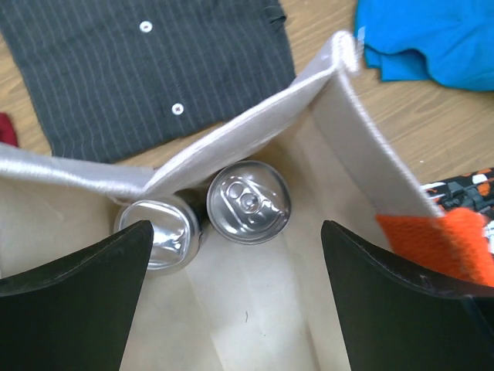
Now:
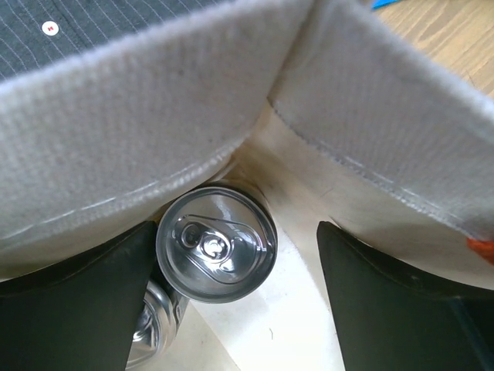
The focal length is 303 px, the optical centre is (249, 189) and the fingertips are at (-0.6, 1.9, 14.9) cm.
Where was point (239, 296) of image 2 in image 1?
[255, 242]
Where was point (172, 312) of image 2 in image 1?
[198, 238]
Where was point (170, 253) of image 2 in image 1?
[216, 198]
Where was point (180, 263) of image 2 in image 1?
[220, 207]
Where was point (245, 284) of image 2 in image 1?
[261, 234]
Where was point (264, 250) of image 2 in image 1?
[282, 214]
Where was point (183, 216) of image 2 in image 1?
[234, 176]
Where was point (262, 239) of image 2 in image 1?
[282, 206]
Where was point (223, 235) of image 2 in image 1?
[257, 196]
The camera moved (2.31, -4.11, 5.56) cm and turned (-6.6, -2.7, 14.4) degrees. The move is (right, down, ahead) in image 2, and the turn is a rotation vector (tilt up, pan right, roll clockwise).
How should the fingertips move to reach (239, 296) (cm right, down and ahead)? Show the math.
In image 1: (255, 242)
Lens distortion: small
With the camera's turn undone = (255, 242) rotated by (6.6, 2.7, -14.4) degrees = (278, 202)
Disparity in y = 202 - 296 = -94 px
Pixels from centre = 202 - 189 = 13 px
Depth = (focal length * move down - pixels from centre * move ahead) / disparity = (303 * (-4.11) - 13 * 5.56) / (-94) = (-1245.33 - 72.28) / (-94) = -1317.61 / (-94) = 14.0 cm
Right of the camera = (x - centre x) * depth / focal length = (239 - 249) * 14.0 / 303 = -0.5 cm
Down from the camera = (y - centre y) * depth / focal length = (296 - 189) * 14.0 / 303 = 4.9 cm
Offset = (right, down, depth) - fingertips = (-0.5, 4.9, 14.0) - (-0.6, 1.9, 14.9) = (0.1, 3.0, -0.9) cm
Is that point where the fingertips would close? maybe
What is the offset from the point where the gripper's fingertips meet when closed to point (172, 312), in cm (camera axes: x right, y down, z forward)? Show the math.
In image 1: (198, 238)
Lens distortion: small
With the camera's turn undone = (198, 238) rotated by (6.6, 2.7, -14.4) degrees = (222, 212)
Disparity in y = 212 - 312 = -100 px
Pixels from centre = 212 - 189 = 23 px
Depth = (focal length * move down - pixels from centre * move ahead) / disparity = (303 * (-4.11) - 23 * 5.56) / (-100) = (-1245.33 - 127.88) / (-100) = -1373.21 / (-100) = 13.7 cm
Right of the camera = (x - centre x) * depth / focal length = (172 - 249) * 13.7 / 303 = -3.5 cm
Down from the camera = (y - centre y) * depth / focal length = (312 - 189) * 13.7 / 303 = 5.6 cm
Offset = (right, down, depth) - fingertips = (-3.5, 5.6, 13.7) - (-0.6, 1.9, 14.9) = (-2.9, 3.7, -1.2) cm
Is that point where the fingertips would close? maybe
